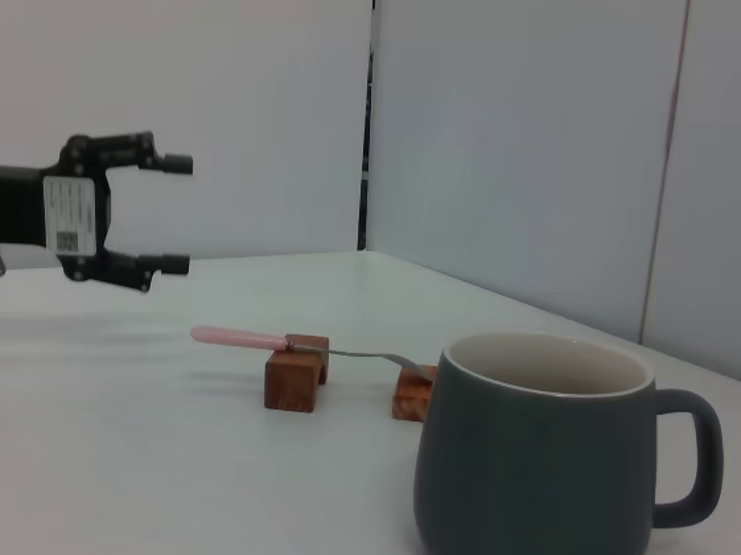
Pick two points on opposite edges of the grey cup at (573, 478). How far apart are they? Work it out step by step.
Physical span ~ 12.2 cm
Edges: (419, 446), (714, 508)
Span in pixels = sqrt((714 - 419)**2 + (508 - 446)**2) = 301 px
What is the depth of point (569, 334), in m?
0.657
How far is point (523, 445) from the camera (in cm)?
27.7
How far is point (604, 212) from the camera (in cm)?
66.1
